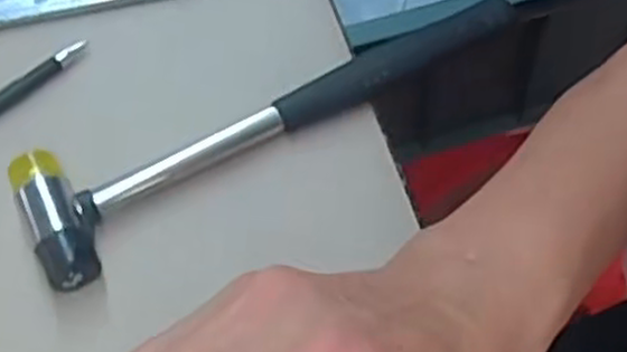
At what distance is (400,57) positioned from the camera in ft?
1.32

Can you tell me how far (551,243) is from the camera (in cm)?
27.8

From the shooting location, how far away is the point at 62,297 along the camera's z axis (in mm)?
361

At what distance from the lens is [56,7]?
446mm

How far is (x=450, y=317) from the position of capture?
23.5cm

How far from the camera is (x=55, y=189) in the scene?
368mm

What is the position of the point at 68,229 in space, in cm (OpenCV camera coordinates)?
(-10.2, 2.2, 35.7)

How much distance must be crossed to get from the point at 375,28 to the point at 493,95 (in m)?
0.16

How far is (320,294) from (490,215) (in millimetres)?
97

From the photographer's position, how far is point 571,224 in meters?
0.28

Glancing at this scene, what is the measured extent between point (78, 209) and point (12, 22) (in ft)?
0.44

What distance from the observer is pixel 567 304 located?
0.887 feet

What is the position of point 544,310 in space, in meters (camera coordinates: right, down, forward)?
(0.070, 0.040, 0.264)

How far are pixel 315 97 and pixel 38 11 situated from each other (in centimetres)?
16.2

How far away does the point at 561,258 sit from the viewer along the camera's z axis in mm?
275

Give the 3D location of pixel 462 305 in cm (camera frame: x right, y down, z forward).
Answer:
(4.1, 3.6, 24.2)
